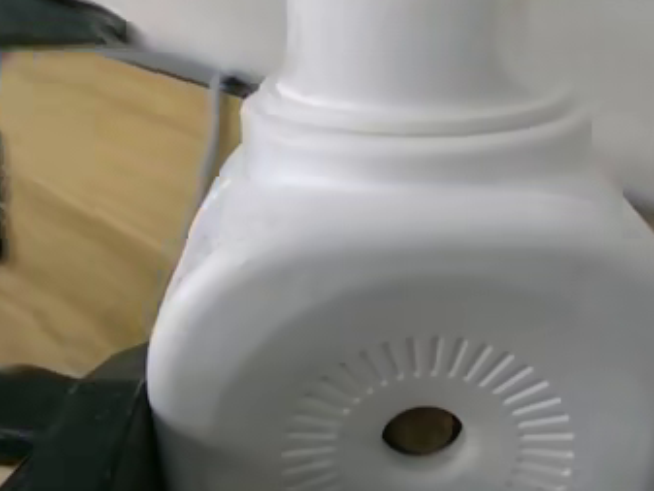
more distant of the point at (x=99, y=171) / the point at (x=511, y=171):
the point at (x=99, y=171)
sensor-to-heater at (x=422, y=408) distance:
7.8 cm
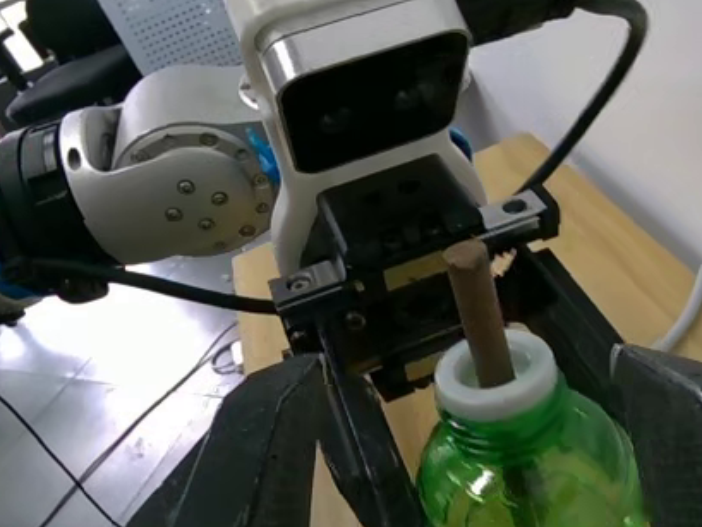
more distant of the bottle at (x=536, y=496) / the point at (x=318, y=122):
the point at (x=318, y=122)
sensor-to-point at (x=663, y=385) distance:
8.9 cm
